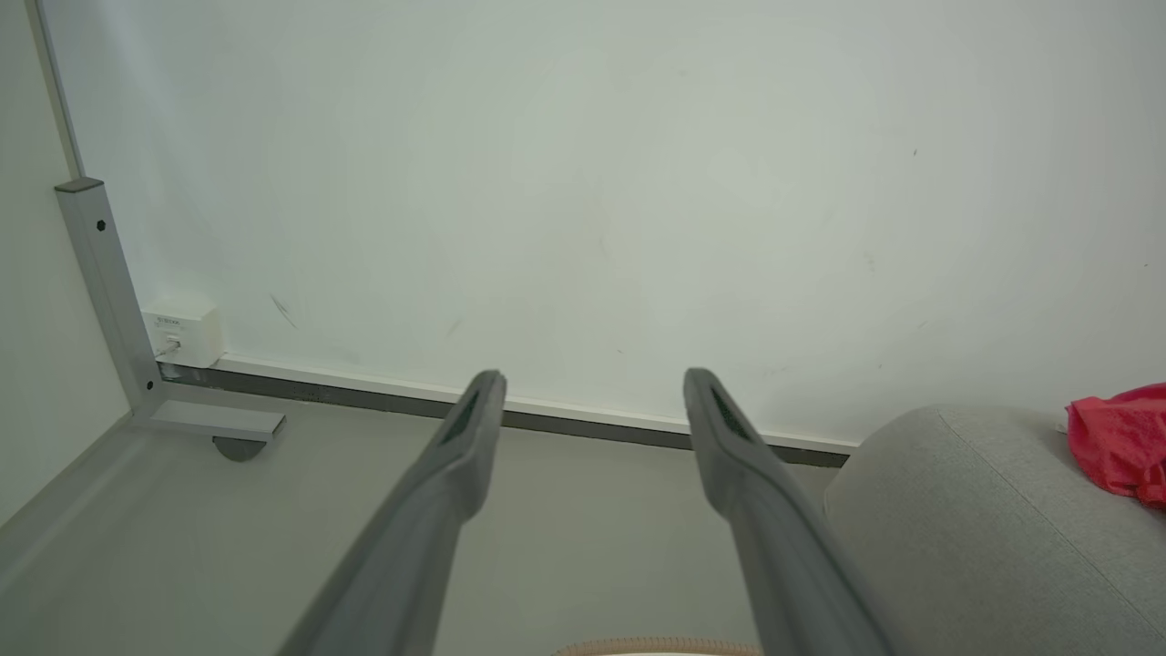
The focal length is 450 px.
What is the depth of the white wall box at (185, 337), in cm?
69.7
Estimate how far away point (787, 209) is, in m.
0.648
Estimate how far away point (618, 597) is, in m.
0.604
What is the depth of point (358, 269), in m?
0.661
